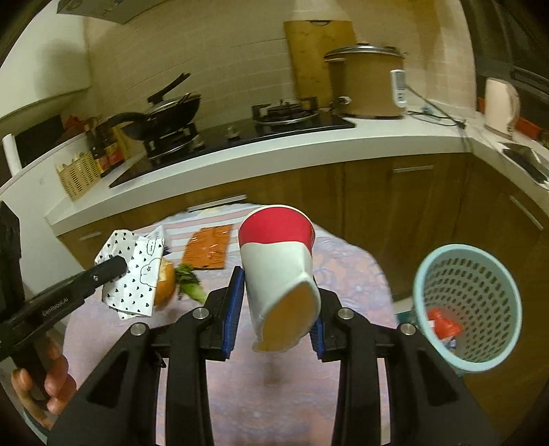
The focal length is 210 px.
The estimated depth of pixel (289,267) from the camera is 8.0 centimeters.
Along the camera's viewing axis, pixel (404,276) is 73.5 centimeters out.
The 3D distance between pixel (201,349) and pixel (404,276) comes to 89.5 centimeters.
